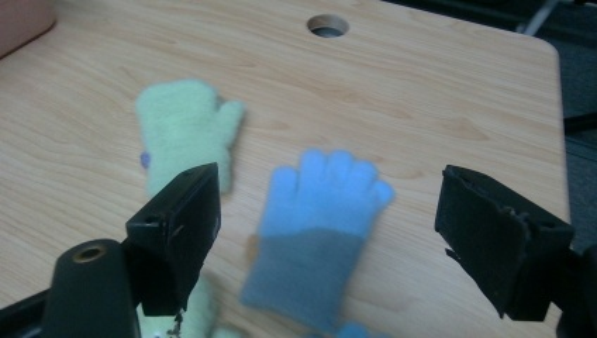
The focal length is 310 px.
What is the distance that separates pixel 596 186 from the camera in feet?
3.087

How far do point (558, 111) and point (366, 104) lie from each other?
0.180 metres

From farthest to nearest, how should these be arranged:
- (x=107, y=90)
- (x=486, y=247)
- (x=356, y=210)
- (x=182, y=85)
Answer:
(x=107, y=90) > (x=182, y=85) > (x=356, y=210) > (x=486, y=247)

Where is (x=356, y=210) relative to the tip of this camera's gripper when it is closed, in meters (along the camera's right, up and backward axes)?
(0.032, -0.020, -0.096)

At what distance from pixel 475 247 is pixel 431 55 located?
0.987 feet

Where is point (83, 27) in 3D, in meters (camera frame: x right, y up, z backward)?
(-0.241, 0.161, -0.343)

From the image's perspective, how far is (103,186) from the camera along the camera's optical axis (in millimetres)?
229

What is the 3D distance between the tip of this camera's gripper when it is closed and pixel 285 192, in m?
0.110

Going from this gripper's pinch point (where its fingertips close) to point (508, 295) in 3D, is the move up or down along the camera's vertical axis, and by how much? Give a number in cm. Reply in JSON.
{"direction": "down", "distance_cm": 2.0}

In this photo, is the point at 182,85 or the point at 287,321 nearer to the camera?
the point at 287,321

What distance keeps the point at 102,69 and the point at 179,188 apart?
294mm

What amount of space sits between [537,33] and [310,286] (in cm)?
180.0

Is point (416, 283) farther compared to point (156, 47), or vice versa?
point (156, 47)

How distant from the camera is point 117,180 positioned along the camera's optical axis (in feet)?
0.760

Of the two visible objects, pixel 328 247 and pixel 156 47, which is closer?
pixel 328 247

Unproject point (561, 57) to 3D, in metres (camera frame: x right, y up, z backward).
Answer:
(1.142, 0.488, -1.314)

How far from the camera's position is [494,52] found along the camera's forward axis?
332mm

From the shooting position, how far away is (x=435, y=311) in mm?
185

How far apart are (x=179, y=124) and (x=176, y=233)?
7.32 inches

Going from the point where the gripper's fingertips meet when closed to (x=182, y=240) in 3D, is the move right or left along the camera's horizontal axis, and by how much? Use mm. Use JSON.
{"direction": "left", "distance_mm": 37}

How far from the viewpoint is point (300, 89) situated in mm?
292

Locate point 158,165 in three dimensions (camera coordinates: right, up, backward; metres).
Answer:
(-0.101, 0.003, -0.221)

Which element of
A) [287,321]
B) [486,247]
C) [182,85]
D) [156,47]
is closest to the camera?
[486,247]

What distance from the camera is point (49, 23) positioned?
0.335 meters

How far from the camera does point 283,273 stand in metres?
0.182

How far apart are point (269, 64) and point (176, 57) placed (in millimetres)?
97

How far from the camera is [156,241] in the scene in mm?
66
